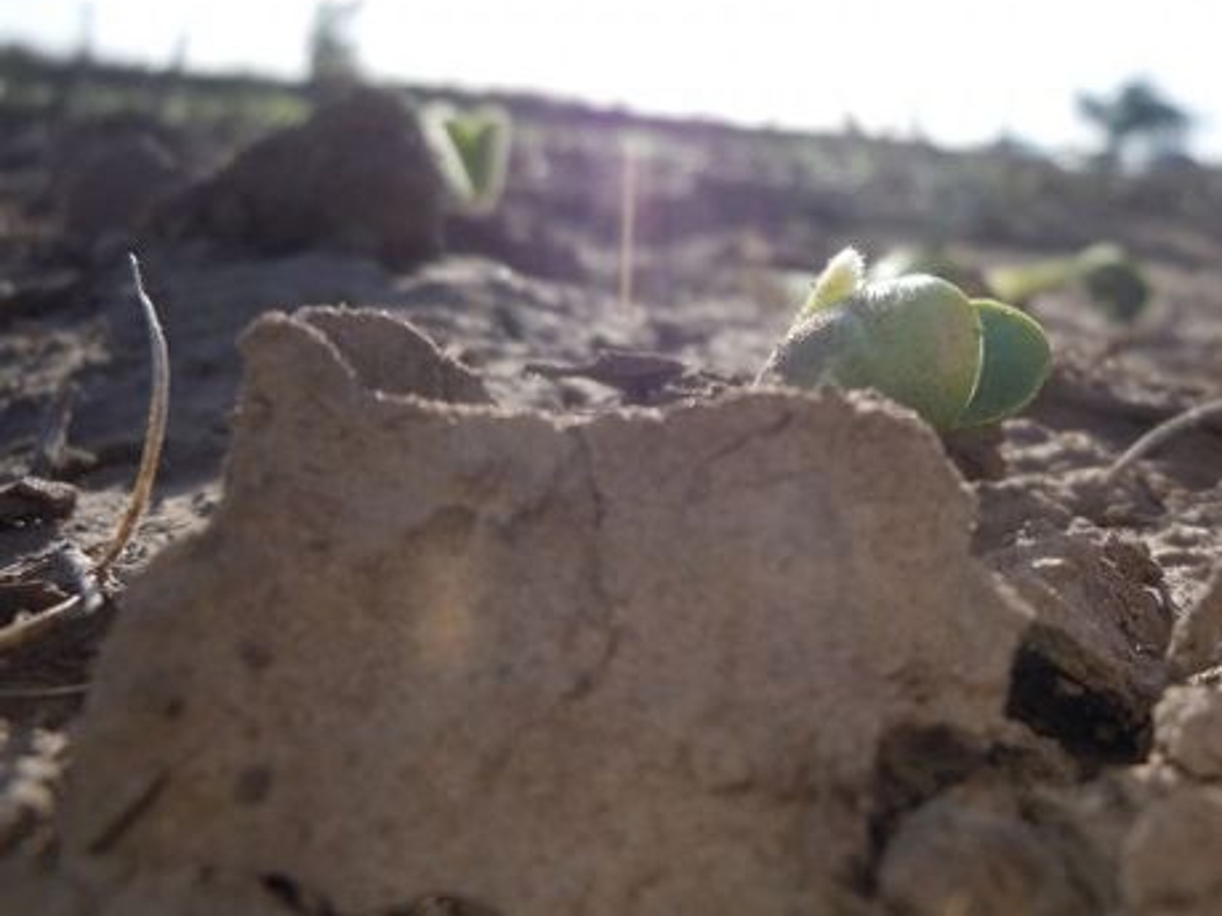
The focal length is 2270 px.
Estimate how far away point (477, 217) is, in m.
0.440
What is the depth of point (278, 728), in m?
0.151
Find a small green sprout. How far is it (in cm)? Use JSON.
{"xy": [914, 344], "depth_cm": 18.7}
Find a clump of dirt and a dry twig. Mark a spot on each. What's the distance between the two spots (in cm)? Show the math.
Clump of dirt: at (326, 187), depth: about 36.6 cm
Dry twig: at (150, 432), depth: about 17.6 cm
Difference across the image: about 4.7 cm
Depth difference = 36.6 - 17.6 = 19.0 cm
Distance = sqrt(difference across the image^2 + depth difference^2) = sqrt(4.7^2 + 19.0^2) = 19.6 cm
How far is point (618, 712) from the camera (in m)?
0.151
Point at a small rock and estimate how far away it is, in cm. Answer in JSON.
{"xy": [1215, 728], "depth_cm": 15.2}
